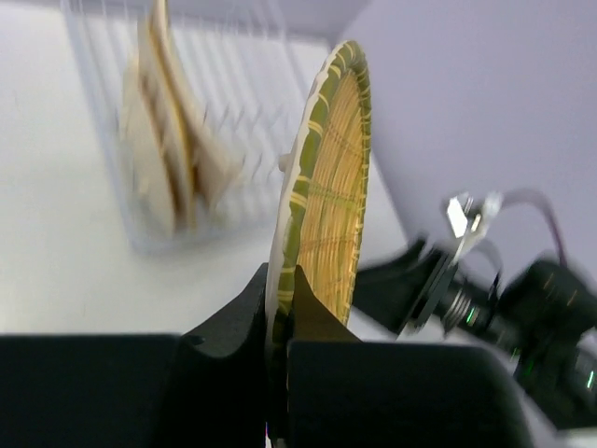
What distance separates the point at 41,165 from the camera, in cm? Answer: ~43.3 cm
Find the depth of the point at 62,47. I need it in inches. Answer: ~19.3 in
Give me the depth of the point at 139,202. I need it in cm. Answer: ~48.7 cm
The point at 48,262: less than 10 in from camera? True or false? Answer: false
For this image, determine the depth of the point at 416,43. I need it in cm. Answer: ~70.2 cm
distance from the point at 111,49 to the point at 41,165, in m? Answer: ~0.210 m
